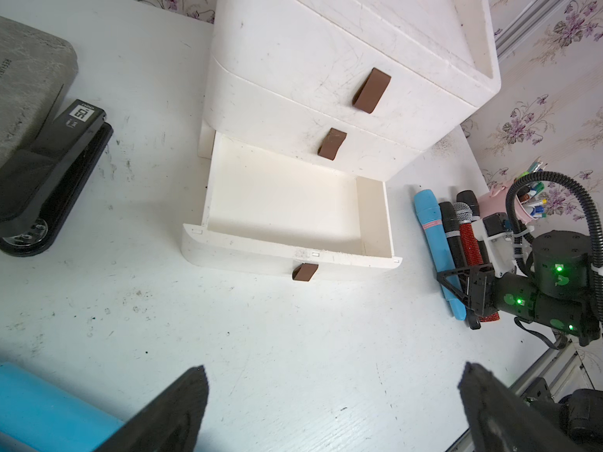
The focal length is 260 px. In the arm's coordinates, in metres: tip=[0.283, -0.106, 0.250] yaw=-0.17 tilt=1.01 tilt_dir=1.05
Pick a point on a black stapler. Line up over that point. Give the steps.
Black stapler: pixel (40, 182)
Spot straight below the gripper: (231, 371)
Gap right in the image ≈ -0.183 m
Gap up in the image ≈ 0.133 m
Image right, in the arm's axes = (cos(yaw), sin(yaw)) = (cos(-0.17), sin(-0.17)) = (0.986, -0.169)
Image up, in the arm's axes = (-sin(yaw), cos(yaw)) = (0.169, 0.986)
Move = gap right · image right + gap up · image up = -0.183 · (0.986, -0.169) + 0.133 · (0.169, 0.986) = (-0.158, 0.162) m
Goal = tip + move = (0.283, -0.106) + (-0.158, 0.162) = (0.125, 0.056) m
Length of the move = √((-0.158)² + 0.162²) = 0.226 m
Lined up before moving (within 0.02 m)? 0.226 ≥ 0.02, so no
